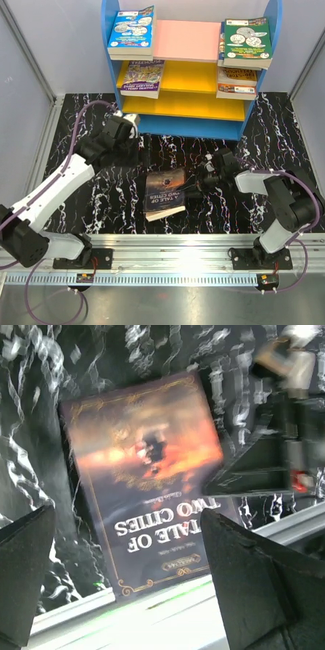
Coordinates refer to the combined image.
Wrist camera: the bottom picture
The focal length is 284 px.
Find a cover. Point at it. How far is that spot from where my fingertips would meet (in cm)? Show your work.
Where the fingertips would meet: pixel (128, 515), depth ~ 14.9 cm
Cover: pixel (148, 483), depth ~ 29.7 cm
Forward = object depth - fingertip depth = 29.7 - 14.9 = 14.8 cm
Right of the fingertips ~ 2.0 cm
Down from the fingertips ~ -1.4 cm
Straight-line distance = sqrt(forward**2 + right**2 + down**2) = sqrt(14.8**2 + 2.0**2 + (-1.4)**2) = 15.0 cm
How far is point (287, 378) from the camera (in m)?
0.282
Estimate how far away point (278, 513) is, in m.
0.457
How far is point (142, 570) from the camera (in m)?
0.292
